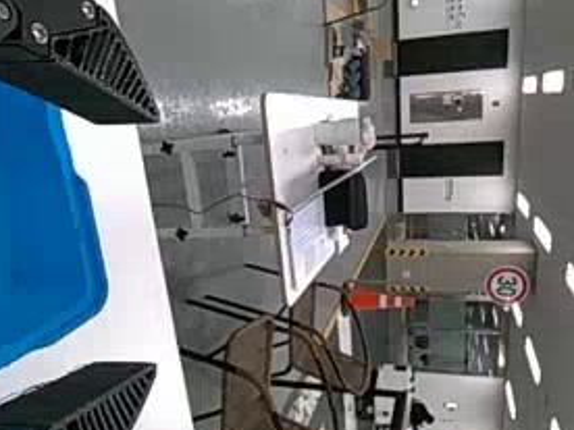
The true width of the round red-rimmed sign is 0.47 metres.
